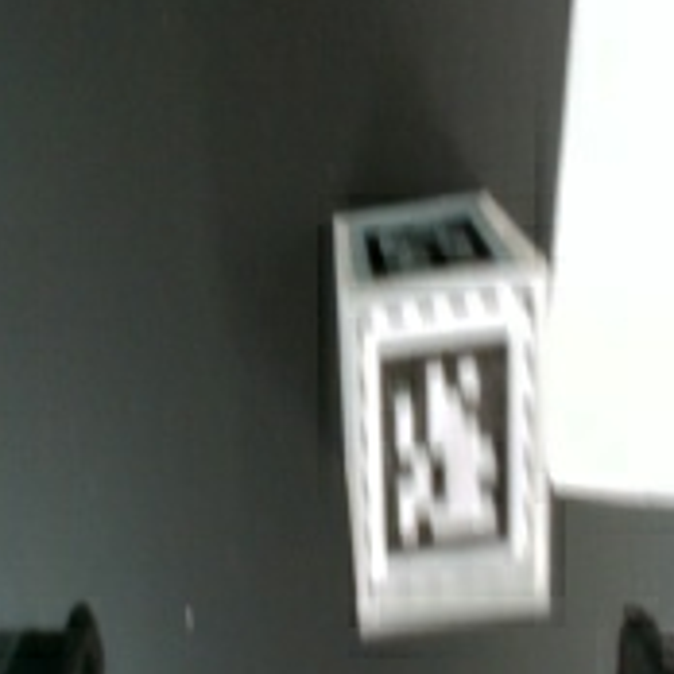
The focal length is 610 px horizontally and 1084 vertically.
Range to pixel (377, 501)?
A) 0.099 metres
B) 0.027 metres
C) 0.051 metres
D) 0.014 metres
A
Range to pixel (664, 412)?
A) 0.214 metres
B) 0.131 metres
B
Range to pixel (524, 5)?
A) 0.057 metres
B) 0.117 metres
B
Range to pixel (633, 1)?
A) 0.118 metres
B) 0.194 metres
A
